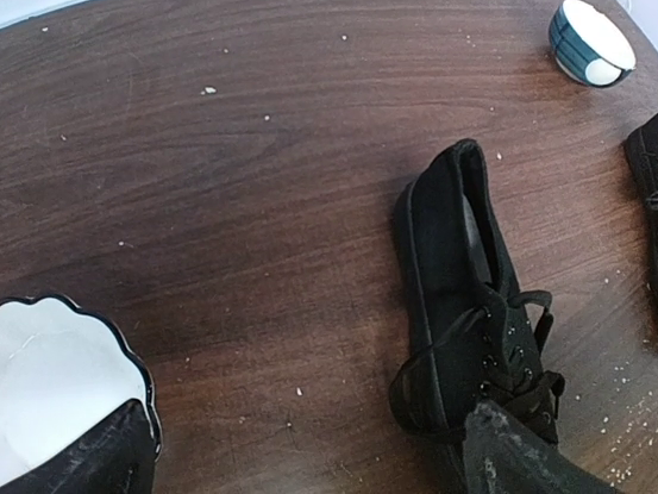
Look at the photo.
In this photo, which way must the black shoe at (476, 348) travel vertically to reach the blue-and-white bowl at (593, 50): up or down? up
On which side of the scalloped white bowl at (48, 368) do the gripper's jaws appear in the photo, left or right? right
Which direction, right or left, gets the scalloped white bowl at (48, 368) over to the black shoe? right
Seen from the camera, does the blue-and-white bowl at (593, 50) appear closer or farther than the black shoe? farther
